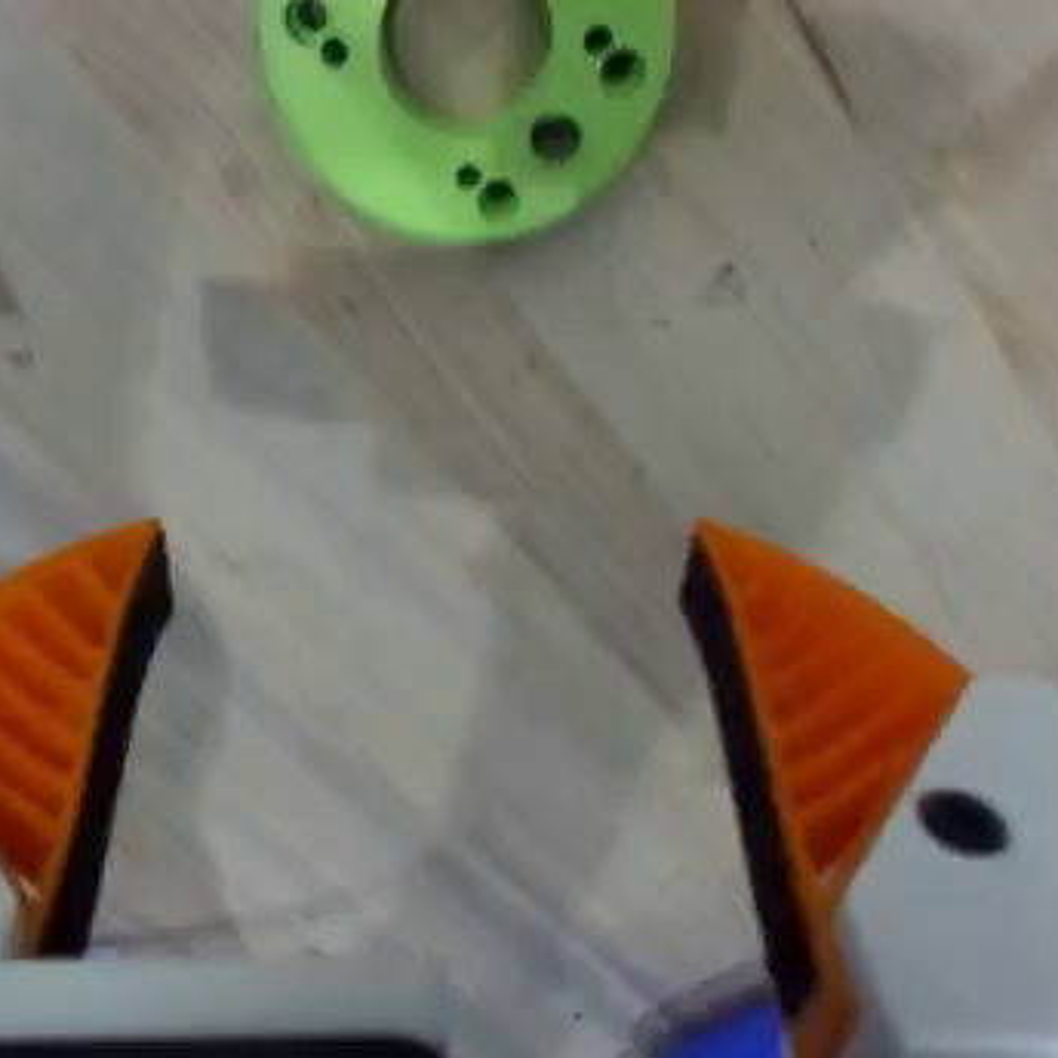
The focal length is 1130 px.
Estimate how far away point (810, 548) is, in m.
0.329
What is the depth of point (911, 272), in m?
0.281
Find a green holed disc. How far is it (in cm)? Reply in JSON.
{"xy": [459, 182], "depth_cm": 26.0}
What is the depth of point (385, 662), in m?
0.364
